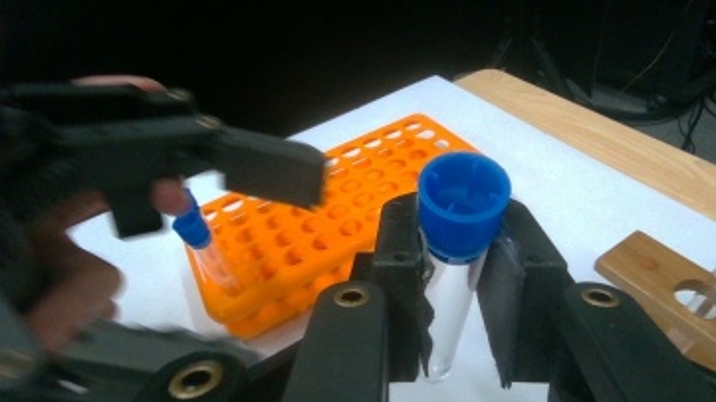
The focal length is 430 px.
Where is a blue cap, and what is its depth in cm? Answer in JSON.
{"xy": [465, 183], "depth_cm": 7.3}
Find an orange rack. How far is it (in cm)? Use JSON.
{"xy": [290, 246], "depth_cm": 31.2}
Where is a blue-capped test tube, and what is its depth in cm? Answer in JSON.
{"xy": [191, 226], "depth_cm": 24.1}
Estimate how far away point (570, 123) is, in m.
0.505
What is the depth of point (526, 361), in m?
0.077
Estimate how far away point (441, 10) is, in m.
1.391
